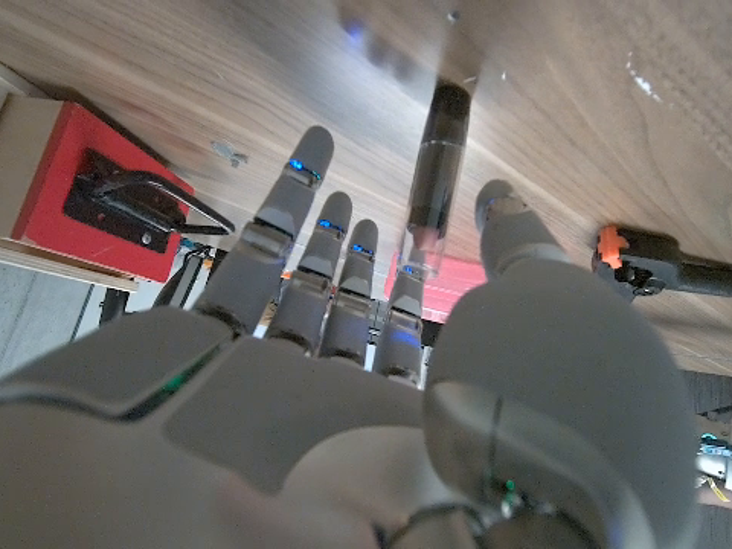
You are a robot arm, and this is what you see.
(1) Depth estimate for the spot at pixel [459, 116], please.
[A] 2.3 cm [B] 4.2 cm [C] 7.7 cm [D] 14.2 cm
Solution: [D]
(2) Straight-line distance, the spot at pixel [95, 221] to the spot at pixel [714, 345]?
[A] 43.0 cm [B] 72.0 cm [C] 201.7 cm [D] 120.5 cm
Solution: [B]
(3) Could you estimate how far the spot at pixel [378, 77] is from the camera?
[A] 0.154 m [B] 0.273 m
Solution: [A]
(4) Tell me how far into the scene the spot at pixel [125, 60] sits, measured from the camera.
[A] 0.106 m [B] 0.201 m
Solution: [B]
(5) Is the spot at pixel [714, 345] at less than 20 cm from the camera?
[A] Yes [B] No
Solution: [B]
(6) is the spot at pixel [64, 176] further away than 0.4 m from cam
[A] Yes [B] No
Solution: [B]
